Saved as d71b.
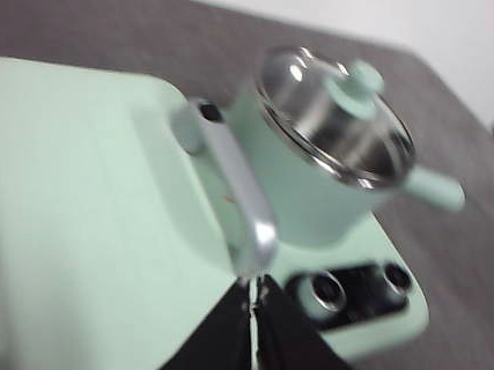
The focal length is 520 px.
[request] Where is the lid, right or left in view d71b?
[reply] Right.
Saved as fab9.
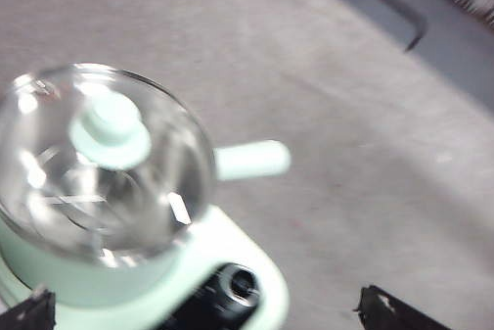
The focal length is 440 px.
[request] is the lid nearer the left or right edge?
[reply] Left.
